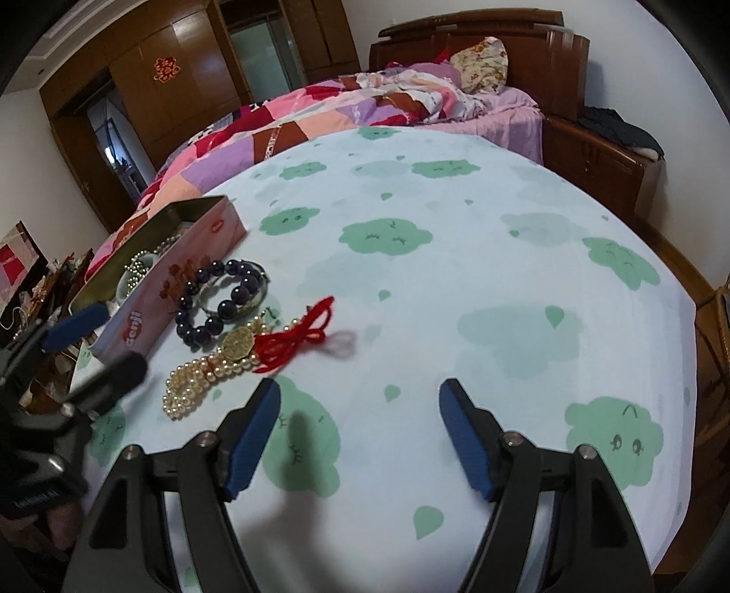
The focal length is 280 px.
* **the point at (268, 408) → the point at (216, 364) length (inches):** 3.1
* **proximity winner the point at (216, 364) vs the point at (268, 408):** point at (268, 408)
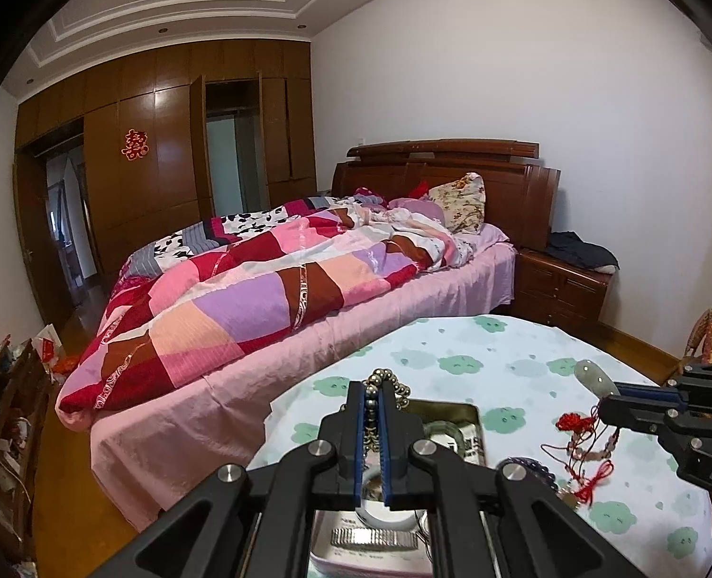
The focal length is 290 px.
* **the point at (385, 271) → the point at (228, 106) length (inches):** 127.5
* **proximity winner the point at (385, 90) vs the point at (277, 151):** point at (385, 90)
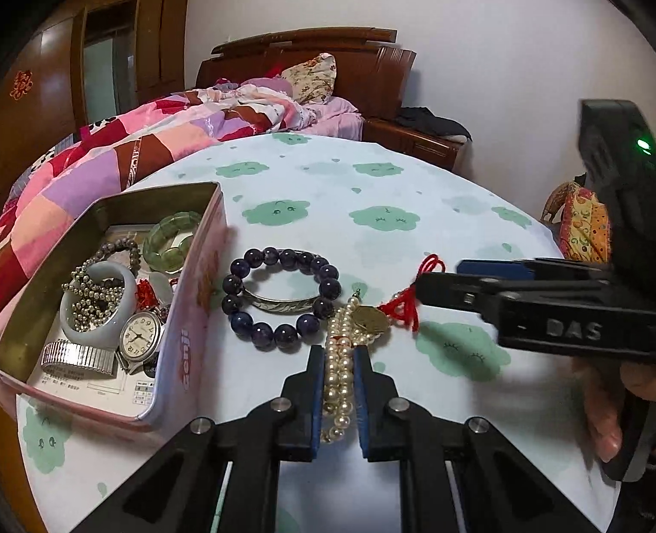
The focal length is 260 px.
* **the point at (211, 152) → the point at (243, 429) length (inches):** 16.3
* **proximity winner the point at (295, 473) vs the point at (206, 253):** point at (295, 473)
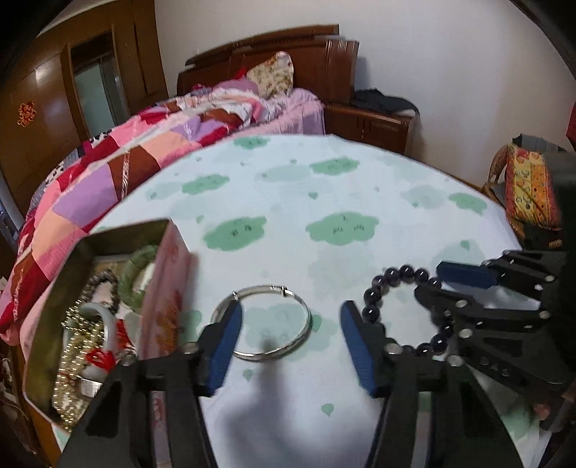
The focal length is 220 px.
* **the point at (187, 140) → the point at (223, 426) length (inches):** 36.1
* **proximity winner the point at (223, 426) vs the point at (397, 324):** point at (223, 426)
